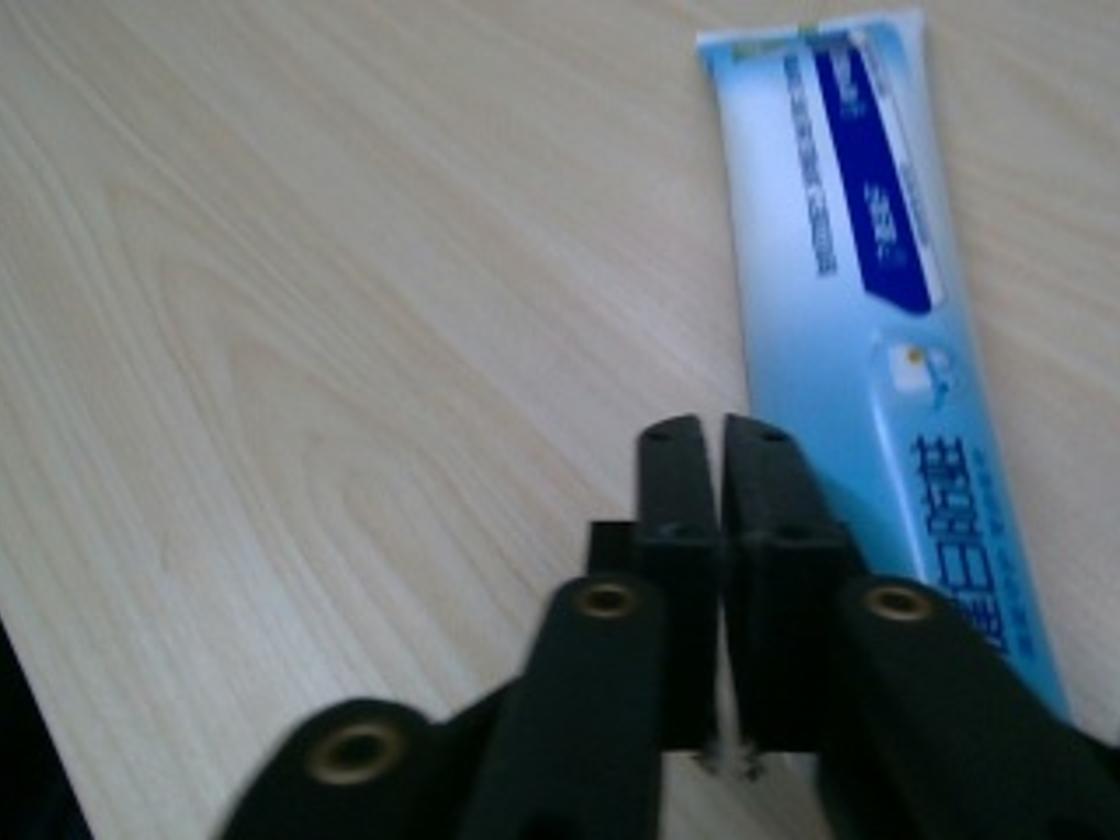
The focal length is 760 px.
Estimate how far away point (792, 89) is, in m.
0.181
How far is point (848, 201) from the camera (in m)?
0.161
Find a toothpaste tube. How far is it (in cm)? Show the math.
Pixel: (862, 369)
Edges: (755, 403), (974, 356)
Apparent size = √((974 − 755)² + (403 − 356)²) = 224 px
Physical size ≈ 4.2 cm
Depth = focal length × physical size / apparent size = 760 × 4.2 / 224 = 14.2 cm
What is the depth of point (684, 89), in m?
0.208
